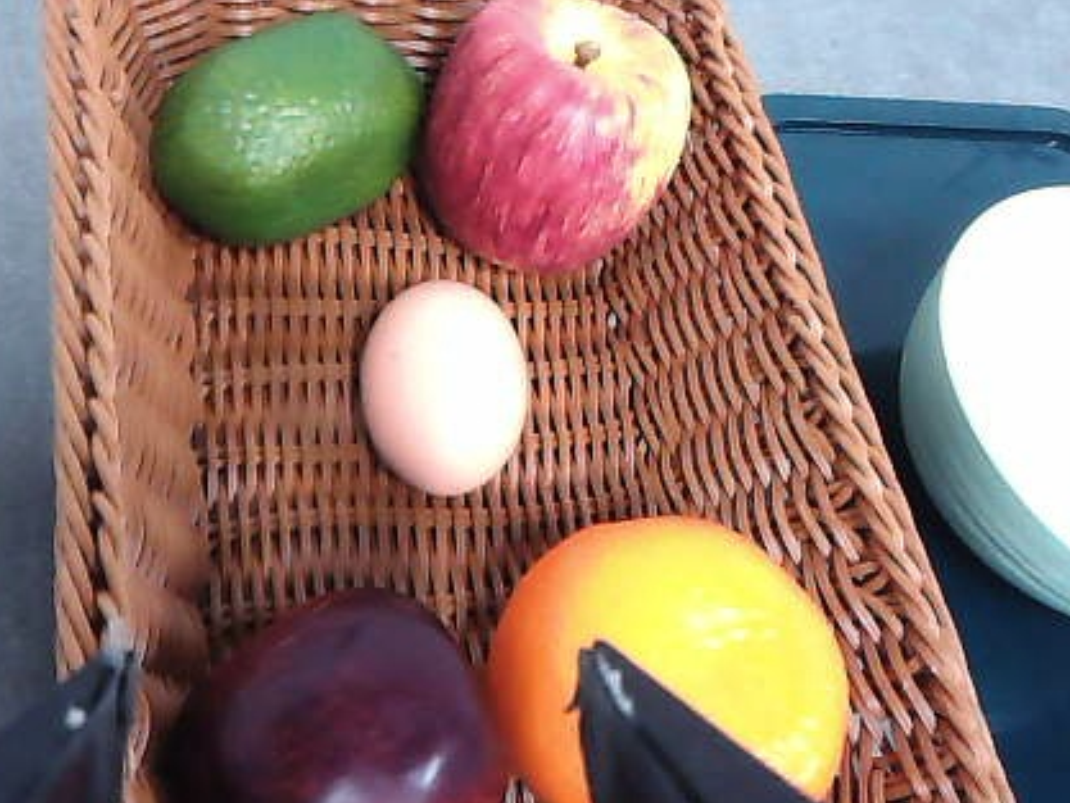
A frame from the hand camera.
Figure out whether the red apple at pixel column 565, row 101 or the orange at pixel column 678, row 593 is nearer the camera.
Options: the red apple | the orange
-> the orange
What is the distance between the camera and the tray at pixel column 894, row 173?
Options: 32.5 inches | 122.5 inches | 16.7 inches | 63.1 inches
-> 16.7 inches
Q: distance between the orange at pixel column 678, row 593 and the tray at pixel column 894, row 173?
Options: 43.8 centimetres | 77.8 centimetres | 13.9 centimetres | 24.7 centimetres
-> 24.7 centimetres
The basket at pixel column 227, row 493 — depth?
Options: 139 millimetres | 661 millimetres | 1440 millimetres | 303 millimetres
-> 303 millimetres
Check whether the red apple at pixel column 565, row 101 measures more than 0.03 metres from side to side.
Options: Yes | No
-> Yes
